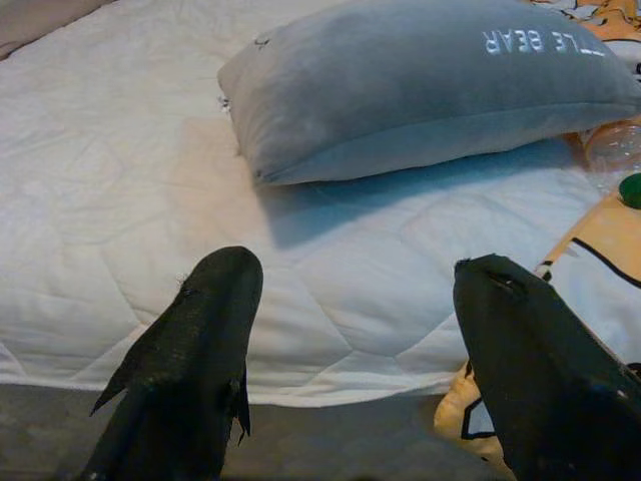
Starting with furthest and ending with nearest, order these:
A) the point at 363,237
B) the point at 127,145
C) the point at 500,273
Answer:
1. the point at 127,145
2. the point at 363,237
3. the point at 500,273

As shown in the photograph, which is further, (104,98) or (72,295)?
(104,98)

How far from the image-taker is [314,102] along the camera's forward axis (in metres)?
0.325

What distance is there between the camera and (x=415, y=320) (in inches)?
13.70

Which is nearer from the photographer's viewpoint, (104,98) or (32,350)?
(32,350)

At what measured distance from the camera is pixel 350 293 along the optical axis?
1.159 ft

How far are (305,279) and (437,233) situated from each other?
13.3 centimetres

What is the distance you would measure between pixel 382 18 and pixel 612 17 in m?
0.470

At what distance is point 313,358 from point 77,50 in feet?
2.795

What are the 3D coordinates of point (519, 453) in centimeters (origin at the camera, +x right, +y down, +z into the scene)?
(3.5, 3.8, 7.3)

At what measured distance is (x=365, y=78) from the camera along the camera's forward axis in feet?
1.088

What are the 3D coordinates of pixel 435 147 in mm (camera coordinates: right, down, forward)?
(107, -90, 392)

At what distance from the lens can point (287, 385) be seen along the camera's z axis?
350mm

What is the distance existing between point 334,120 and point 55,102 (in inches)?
21.82

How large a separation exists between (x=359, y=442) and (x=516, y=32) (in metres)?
0.432

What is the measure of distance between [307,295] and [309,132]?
0.137 meters

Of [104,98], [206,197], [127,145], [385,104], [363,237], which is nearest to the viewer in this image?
[385,104]

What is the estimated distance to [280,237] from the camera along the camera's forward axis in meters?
0.392

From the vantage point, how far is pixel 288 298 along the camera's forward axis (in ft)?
1.154

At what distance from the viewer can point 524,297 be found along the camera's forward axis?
0.073 m

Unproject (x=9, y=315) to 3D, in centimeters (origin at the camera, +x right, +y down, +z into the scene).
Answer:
(-28.8, 6.8, 36.8)

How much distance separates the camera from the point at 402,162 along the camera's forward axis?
0.397 m
